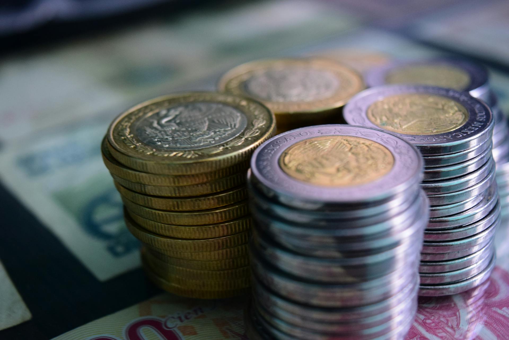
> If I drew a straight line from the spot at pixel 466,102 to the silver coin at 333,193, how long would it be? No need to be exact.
43 mm
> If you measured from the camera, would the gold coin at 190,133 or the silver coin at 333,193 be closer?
The silver coin
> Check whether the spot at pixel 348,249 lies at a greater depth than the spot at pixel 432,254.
No
